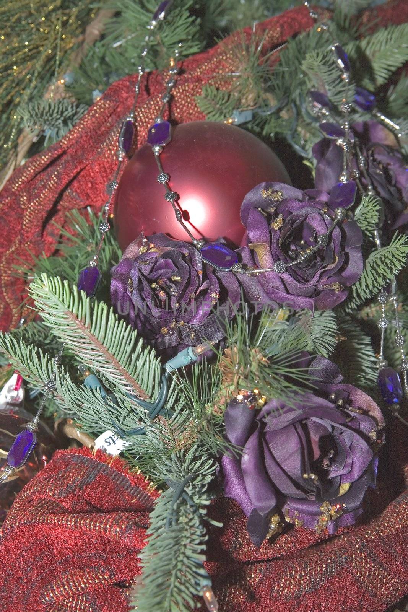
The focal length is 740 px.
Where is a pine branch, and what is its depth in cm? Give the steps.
Position in the image: (97, 336)
Edges: (33, 281), (157, 390)
Size in the image = √((157 - 33)² + (390 - 281)²) = 165 px
Physical size ≈ 8.9 cm
Distance = focal length · physical size / size in the image = 740 · 8.9 / 165 = 39.9 cm
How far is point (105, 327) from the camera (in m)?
0.402
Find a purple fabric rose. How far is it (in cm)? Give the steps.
Position in the image: (304, 454)
Edges: (244, 510), (369, 397)
Size in the image = √((369 - 244)² + (510 - 397)²) = 169 px
Physical size ≈ 8.8 cm
Distance = focal length · physical size / size in the image = 740 · 8.8 / 169 = 38.5 cm
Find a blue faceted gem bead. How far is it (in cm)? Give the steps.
Position in the image: (390, 385)
Edges: (385, 368), (395, 403)
Size in the image = √((395 - 385)² + (403 - 368)²) = 36 px
Physical size ≈ 2.3 cm
Distance = focal length · physical size / size in the image = 740 · 2.3 / 36 = 47.3 cm
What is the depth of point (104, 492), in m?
0.434
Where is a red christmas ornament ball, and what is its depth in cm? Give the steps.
Position in the image: (195, 181)
Edges: (114, 218), (272, 150)
Size in the image = √((272 - 114)² + (218 - 150)²) = 172 px
Physical size ≈ 11.2 cm
Distance = focal length · physical size / size in the image = 740 · 11.2 / 172 = 48.2 cm
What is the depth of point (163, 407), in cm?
41.5
